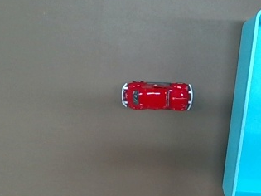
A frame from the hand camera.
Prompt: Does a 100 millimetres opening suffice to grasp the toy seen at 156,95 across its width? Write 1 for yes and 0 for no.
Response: 1

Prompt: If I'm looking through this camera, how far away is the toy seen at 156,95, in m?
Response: 0.494 metres

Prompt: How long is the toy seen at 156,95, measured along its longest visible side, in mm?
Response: 113 millimetres

